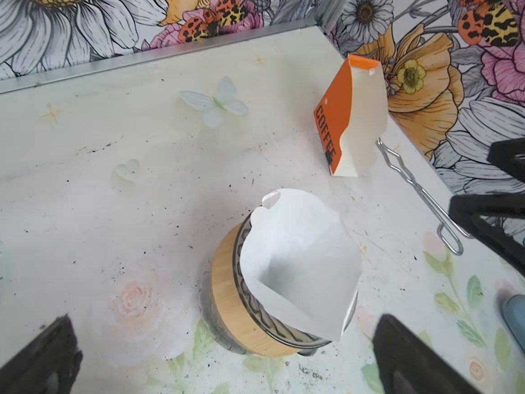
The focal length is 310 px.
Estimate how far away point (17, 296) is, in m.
0.329
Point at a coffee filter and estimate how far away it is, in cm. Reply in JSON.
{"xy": [297, 267], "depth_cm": 29.5}
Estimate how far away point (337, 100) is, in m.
0.490
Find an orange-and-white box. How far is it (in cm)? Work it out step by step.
Location: (358, 120)
Edge pixels: (318, 104), (385, 129)
Size in the image = √((385 - 318)² + (129 - 104)²) = 72 px
True size ≈ 11.6 cm
Distance = focal length · true size / size in the image = 310 · 11.6 / 72 = 49.9 cm
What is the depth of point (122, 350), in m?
0.330
